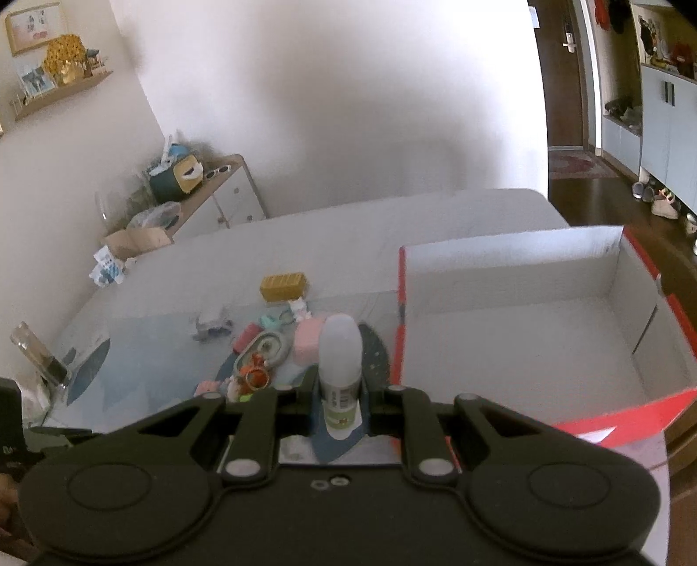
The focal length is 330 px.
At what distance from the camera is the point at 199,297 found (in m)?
0.590

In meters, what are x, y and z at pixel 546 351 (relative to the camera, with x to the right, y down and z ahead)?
(0.218, 0.073, 0.305)

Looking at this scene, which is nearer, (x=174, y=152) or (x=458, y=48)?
(x=458, y=48)

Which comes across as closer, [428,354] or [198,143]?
[428,354]

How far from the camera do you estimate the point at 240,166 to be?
1.265 meters

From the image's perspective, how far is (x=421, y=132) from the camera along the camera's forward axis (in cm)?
113.8

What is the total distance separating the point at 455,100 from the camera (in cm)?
103.0

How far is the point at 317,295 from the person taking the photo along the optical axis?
494 millimetres

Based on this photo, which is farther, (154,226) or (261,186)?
(261,186)

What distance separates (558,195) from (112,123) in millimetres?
2539

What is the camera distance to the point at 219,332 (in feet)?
1.608

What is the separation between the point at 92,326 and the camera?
653 millimetres

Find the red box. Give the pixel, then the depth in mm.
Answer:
(524, 332), 335 mm

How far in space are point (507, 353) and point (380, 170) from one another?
109.0 cm

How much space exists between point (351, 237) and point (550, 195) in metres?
1.940

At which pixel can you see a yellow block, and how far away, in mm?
(284, 286), 485 mm

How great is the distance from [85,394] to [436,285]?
0.662 meters

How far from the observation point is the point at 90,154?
843mm

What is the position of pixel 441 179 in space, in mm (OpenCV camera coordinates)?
(381, -426, 1254)
